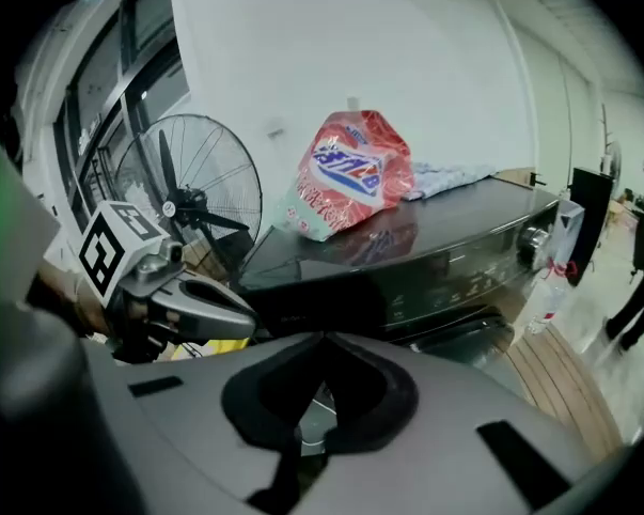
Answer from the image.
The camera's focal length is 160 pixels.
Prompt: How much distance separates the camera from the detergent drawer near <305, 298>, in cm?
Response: 18.8 cm

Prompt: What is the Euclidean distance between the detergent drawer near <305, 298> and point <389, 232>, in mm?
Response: 137 mm

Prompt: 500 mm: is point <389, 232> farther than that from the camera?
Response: no

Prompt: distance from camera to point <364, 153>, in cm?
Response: 24.5 cm

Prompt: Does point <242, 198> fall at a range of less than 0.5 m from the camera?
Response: no

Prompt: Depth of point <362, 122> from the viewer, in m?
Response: 0.224 m

